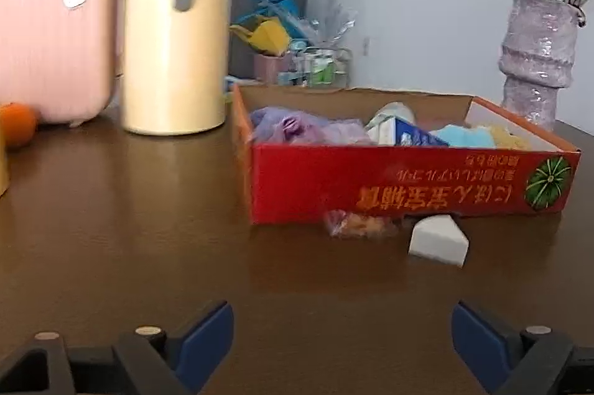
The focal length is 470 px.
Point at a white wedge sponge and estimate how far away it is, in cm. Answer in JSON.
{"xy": [436, 242], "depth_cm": 34.5}
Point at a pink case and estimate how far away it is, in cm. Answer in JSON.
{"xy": [18, 33], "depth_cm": 45.4}
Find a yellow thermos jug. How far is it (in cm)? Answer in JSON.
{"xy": [174, 20], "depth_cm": 48.9}
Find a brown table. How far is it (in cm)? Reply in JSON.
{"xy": [130, 263], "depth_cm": 29.5}
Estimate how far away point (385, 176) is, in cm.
37.2
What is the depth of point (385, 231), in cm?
36.8
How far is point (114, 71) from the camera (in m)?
0.543
